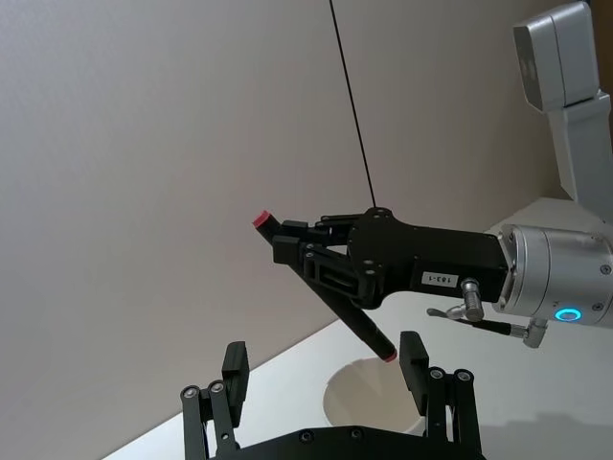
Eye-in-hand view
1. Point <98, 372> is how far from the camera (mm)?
435 mm
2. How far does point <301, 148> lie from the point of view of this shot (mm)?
518 mm
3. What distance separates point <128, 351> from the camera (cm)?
44.8 cm
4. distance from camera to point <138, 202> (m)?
0.427 m
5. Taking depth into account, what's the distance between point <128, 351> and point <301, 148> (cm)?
33.6 cm
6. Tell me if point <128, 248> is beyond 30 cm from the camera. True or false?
True
